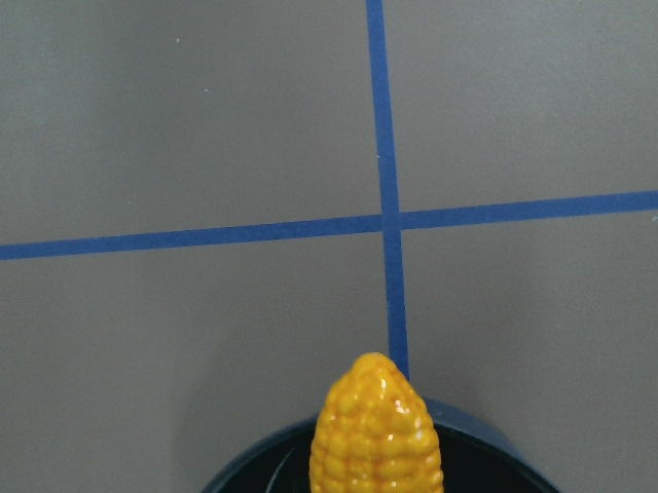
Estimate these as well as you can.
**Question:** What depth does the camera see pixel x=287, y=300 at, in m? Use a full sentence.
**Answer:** The distance from the camera to pixel x=287, y=300 is 0.276 meters.

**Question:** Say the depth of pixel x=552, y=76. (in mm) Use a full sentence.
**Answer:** The range from the camera to pixel x=552, y=76 is 264 millimeters.

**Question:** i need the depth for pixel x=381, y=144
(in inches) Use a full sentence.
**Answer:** Pixel x=381, y=144 is at a depth of 10.9 inches.

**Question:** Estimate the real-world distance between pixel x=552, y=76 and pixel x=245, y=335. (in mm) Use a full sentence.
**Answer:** The Euclidean distance from pixel x=552, y=76 to pixel x=245, y=335 measures 228 millimeters.

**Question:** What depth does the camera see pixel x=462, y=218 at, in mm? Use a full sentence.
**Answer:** The camera is separated from pixel x=462, y=218 by 263 millimeters.

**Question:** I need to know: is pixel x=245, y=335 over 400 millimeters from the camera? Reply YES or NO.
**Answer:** NO

